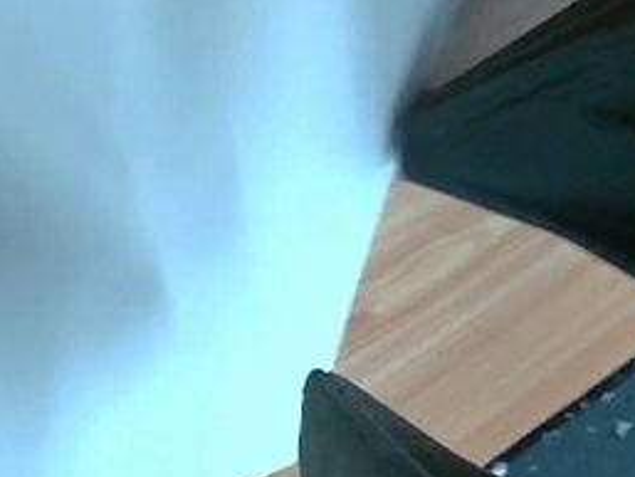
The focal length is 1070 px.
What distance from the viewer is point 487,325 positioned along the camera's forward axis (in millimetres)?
242

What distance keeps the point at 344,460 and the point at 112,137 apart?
59 mm

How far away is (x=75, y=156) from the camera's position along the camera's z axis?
0.153 m

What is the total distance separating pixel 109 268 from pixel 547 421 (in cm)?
15.0

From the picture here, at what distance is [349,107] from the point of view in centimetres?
18.0

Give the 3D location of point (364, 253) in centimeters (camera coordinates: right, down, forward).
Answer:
(0.8, 0.3, 20.4)

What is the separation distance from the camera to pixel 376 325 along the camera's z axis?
8.60 inches

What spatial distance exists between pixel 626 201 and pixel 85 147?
81 mm

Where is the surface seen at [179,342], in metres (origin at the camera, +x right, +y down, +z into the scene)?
(-0.024, 0.018, 0.185)

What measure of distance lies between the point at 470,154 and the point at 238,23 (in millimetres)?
45

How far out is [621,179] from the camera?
17.0 centimetres

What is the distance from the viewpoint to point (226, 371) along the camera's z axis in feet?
0.648

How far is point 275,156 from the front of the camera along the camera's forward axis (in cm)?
17.6

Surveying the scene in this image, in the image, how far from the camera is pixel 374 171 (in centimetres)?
19.2

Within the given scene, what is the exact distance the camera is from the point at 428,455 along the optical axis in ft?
0.380

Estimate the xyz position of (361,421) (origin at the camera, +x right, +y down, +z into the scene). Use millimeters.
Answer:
(4, 21, 126)

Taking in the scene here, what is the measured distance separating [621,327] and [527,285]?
4.4 cm
